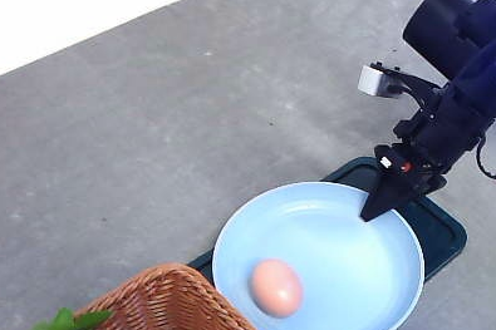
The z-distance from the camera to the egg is 537 mm.
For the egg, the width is 49 mm.
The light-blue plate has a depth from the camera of 582 mm.
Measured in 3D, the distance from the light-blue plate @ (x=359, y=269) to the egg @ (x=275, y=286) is 95 mm.
